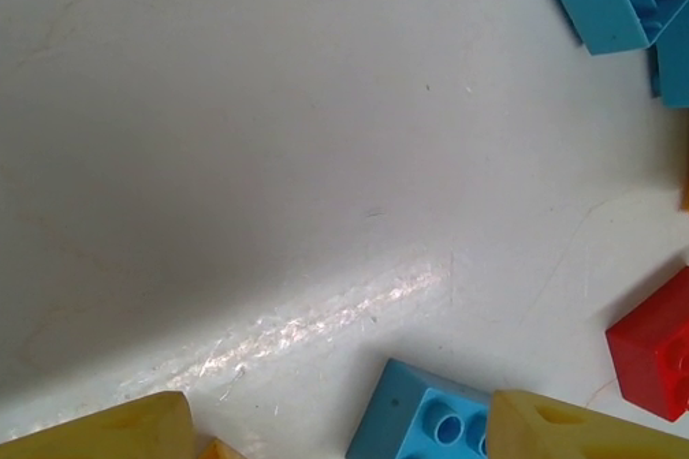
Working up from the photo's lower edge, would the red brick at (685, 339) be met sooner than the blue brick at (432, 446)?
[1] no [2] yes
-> [1] no
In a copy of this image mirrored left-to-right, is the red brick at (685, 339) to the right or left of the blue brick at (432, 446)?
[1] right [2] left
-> [2] left
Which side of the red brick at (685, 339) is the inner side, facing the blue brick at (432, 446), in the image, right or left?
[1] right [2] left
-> [2] left
